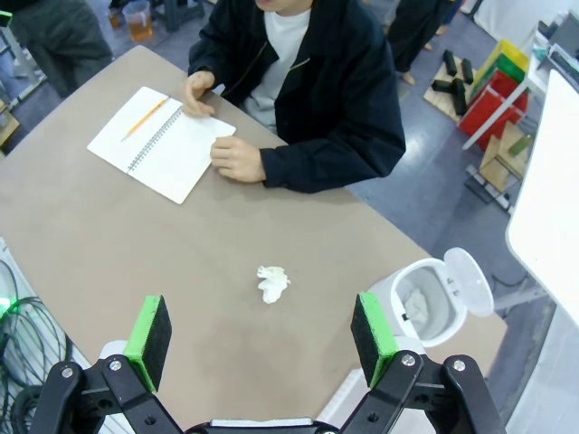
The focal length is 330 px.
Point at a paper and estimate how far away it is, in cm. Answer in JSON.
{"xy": [276, 282], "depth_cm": 58.0}
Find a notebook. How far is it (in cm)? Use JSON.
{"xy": [166, 154], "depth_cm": 65.3}
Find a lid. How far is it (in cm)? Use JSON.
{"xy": [469, 282], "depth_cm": 44.0}
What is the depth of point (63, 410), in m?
0.06
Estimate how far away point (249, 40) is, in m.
0.70
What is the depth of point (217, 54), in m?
0.72
